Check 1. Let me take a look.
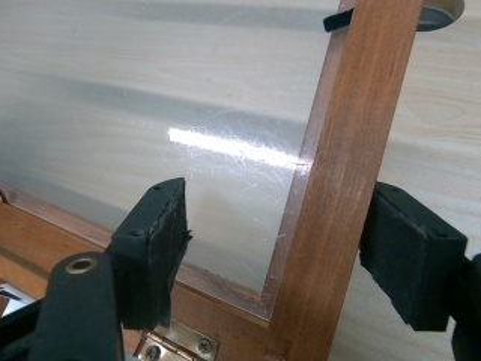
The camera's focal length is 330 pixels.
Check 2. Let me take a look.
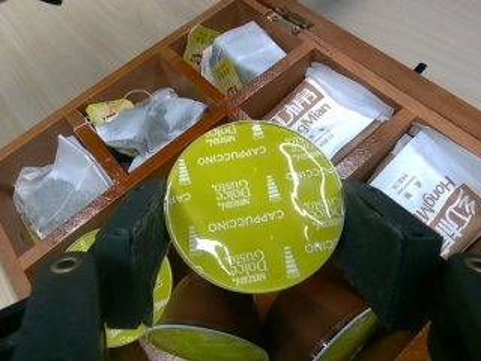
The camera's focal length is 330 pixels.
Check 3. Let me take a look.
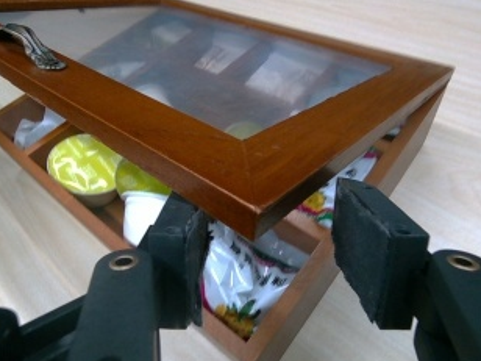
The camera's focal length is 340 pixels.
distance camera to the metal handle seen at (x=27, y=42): 13.9 cm
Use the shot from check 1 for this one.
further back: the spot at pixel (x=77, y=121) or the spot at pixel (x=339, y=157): The spot at pixel (x=77, y=121)
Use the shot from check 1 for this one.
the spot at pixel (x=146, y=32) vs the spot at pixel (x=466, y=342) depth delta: 21.8 cm
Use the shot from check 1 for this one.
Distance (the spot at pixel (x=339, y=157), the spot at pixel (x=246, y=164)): 10.9 cm
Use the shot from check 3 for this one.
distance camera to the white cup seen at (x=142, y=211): 18.3 cm
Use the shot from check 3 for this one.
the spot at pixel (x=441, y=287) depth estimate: 6.1 cm
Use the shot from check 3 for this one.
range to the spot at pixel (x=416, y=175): 22.8 cm
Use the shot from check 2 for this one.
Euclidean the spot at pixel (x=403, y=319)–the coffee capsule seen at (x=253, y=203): 4.2 cm
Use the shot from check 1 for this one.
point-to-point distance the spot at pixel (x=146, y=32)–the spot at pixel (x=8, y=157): 14.9 cm
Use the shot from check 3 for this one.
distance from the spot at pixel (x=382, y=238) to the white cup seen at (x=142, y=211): 13.9 cm
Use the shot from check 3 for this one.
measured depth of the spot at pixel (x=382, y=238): 7.1 cm
